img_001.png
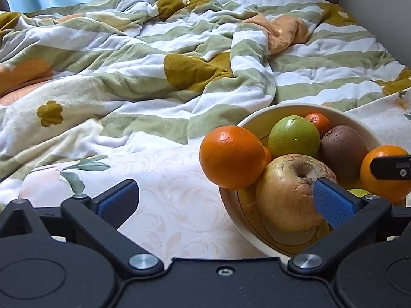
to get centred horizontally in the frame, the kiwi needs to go left.
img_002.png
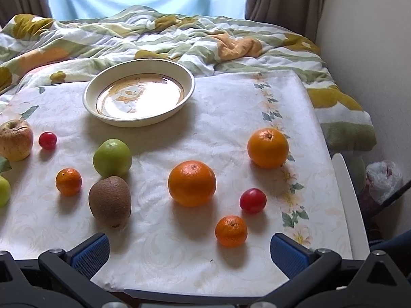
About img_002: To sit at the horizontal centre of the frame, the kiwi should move right.
